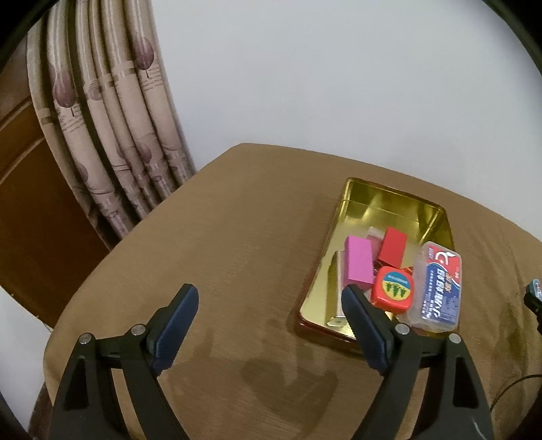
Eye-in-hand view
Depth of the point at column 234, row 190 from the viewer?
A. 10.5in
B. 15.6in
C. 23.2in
B.
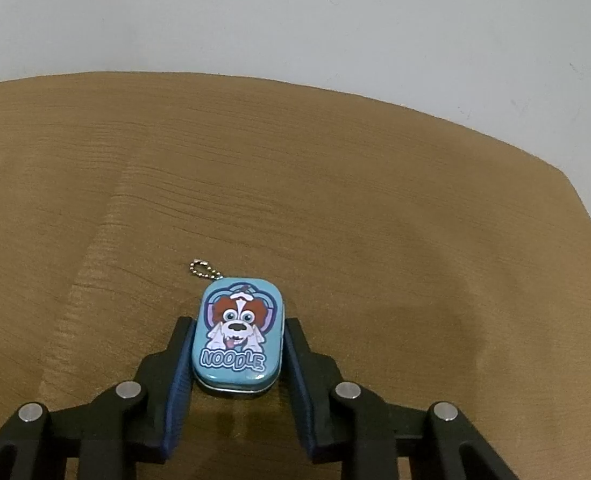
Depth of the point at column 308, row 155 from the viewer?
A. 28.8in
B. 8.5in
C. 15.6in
B.
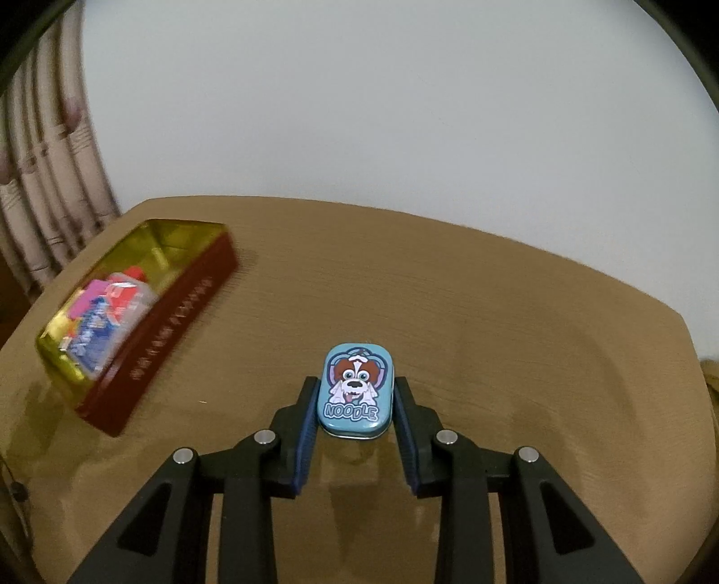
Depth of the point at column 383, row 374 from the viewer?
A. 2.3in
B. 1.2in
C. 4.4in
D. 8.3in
C.
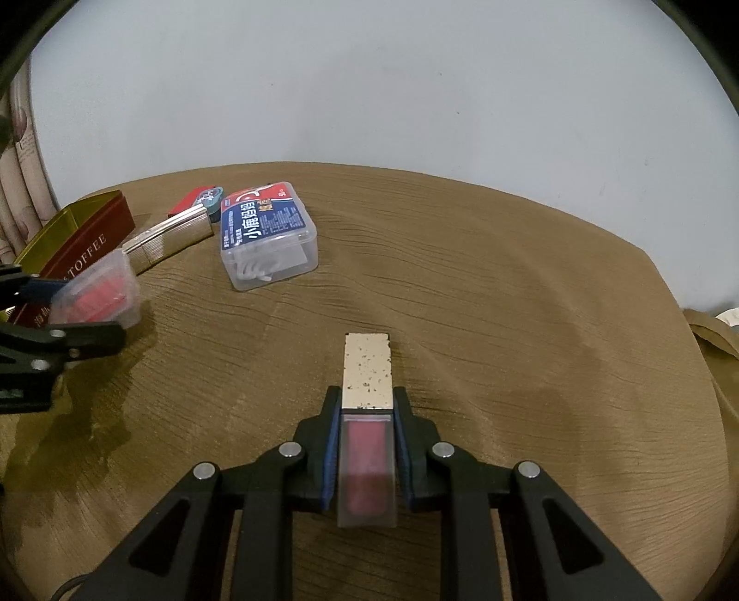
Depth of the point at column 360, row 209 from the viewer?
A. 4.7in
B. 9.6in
B.
